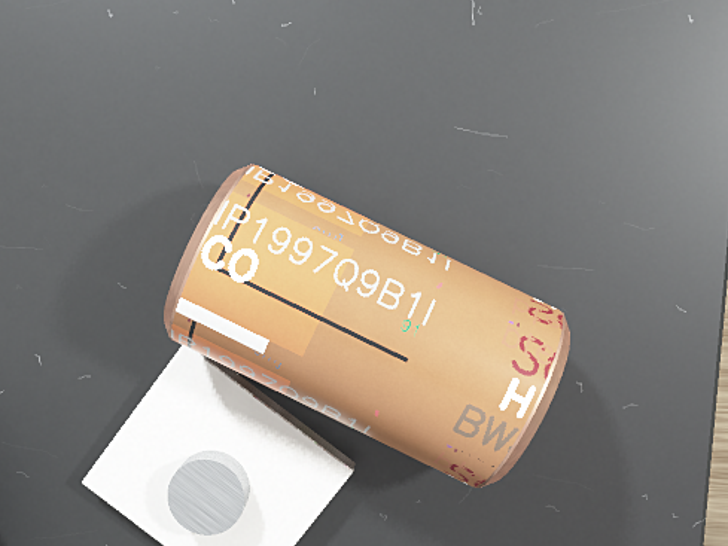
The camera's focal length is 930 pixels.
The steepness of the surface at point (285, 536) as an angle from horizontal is 0°.
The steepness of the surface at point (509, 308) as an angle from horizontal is 57°.
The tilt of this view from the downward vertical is 5°.
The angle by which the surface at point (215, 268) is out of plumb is 89°.
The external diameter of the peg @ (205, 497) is 2.9 cm.
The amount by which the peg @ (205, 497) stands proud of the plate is 1.3 cm.
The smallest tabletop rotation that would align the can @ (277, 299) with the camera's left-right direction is 26°.
